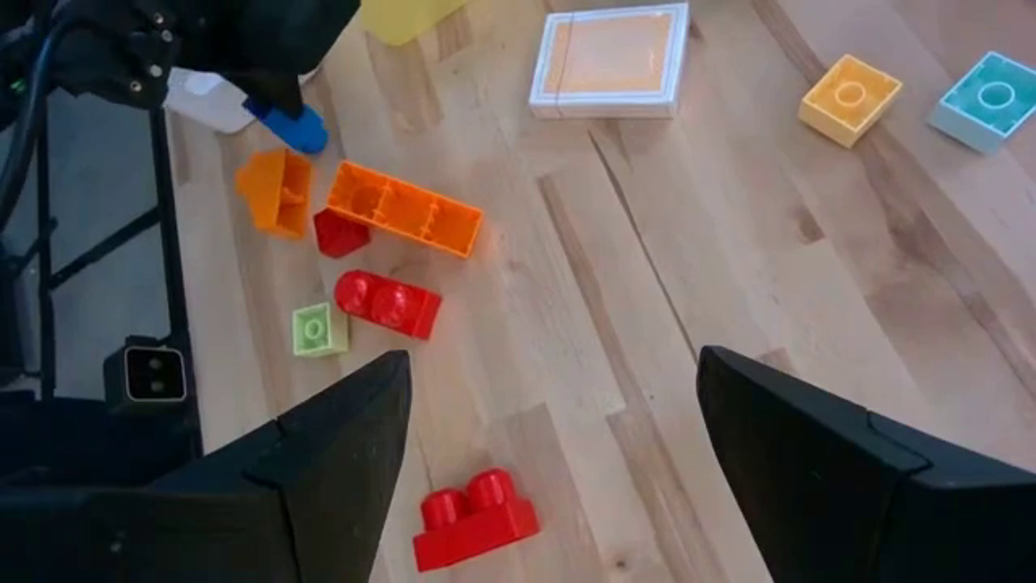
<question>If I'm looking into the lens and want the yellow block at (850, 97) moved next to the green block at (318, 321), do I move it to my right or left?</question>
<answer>right</answer>
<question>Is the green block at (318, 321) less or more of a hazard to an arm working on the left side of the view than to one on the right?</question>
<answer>more</answer>
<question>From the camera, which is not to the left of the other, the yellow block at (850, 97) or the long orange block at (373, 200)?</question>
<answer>the yellow block</answer>
